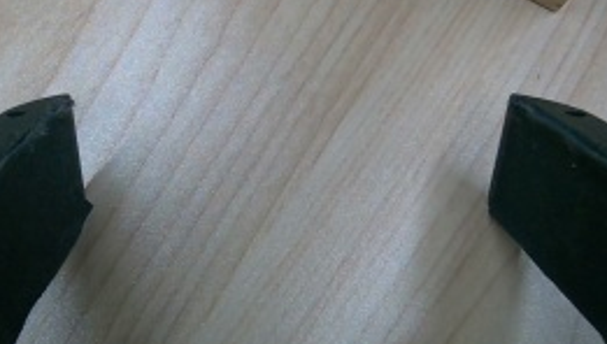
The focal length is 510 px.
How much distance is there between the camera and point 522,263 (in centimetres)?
10.1

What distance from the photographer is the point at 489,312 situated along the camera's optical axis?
0.097 meters

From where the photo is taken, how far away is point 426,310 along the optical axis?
3.79 inches

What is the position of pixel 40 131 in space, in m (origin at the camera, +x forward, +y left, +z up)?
(0.072, 0.040, 0.006)

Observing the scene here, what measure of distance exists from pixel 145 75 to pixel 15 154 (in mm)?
45

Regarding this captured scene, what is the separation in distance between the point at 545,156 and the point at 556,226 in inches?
0.42

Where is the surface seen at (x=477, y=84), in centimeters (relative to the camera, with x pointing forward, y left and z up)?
(11.5, -3.8, 1.9)

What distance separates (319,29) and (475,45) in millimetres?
36

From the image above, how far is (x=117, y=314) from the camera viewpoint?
0.294ft

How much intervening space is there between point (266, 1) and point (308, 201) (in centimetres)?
5.0

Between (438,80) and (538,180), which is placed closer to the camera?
(538,180)

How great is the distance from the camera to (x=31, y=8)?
110 mm

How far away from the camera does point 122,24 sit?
0.364 feet

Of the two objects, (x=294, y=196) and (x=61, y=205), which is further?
(x=294, y=196)

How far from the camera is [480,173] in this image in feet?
0.350

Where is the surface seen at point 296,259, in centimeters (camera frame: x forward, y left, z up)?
(9.7, 0.2, -1.6)

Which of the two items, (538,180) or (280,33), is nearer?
(538,180)

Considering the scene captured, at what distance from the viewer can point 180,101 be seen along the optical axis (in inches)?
4.16

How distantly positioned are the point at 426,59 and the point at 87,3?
3.14 inches

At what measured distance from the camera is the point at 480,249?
0.332 feet

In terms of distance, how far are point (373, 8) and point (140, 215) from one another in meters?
0.071
